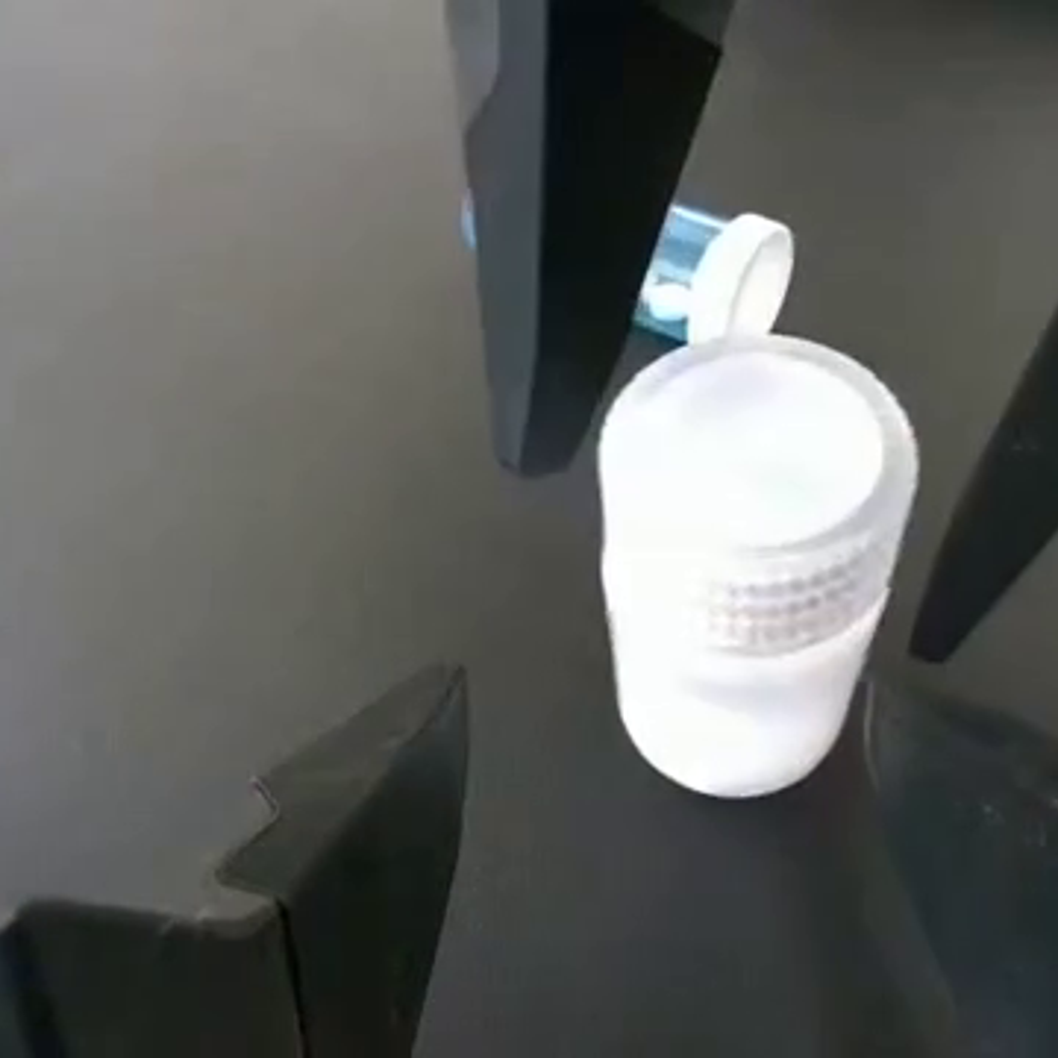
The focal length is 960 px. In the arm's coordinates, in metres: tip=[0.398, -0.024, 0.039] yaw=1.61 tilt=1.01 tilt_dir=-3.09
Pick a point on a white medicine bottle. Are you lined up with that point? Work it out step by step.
White medicine bottle: at (753, 559)
Spot straight below the gripper: (671, 704)
Offset right in the picture ≈ 0.006 m
Offset up in the picture ≈ -0.001 m
Picture right, in the arm's axes = (cos(yaw), sin(yaw)) = (cos(1.61), sin(1.61)) = (-0.039, 0.999)
Picture up, in the arm's axes = (-sin(yaw), cos(yaw)) = (-0.999, -0.039)
Move = offset right × picture right + offset up × picture up = 0.006 × (-0.039, 0.999) + (-0.001) × (-0.999, -0.039) = (0.001, 0.006) m
New position = tip + move = (0.398, -0.024) + (0.001, 0.006) = (0.399, -0.018) m
Length of the move = √(0.001² + 0.006²) = 0.006 m
Lined up (within 0.02 m)? 0.006 < 0.02, so yes
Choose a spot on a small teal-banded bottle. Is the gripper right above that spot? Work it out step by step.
Small teal-banded bottle: at (709, 271)
Spot straight below the gripper: (671, 704)
Offset right in the picture ≈ 0.012 m
Offset up in the picture ≈ 0.086 m
Picture right, in the arm's axes = (cos(yaw), sin(yaw)) = (cos(1.61), sin(1.61)) = (-0.039, 0.999)
Picture up, in the arm's axes = (-sin(yaw), cos(yaw)) = (-0.999, -0.039)
Move = offset right × picture right + offset up × picture up = 0.012 × (-0.039, 0.999) + 0.086 × (-0.999, -0.039) = (-0.086, 0.009) m
New position = tip + move = (0.398, -0.024) + (-0.086, 0.009) = (0.312, -0.015) m
Length of the move = √((-0.086)² + 0.009²) = 0.086 m
Lined up (within 0.02 m)? 0.086 ≥ 0.02, so no
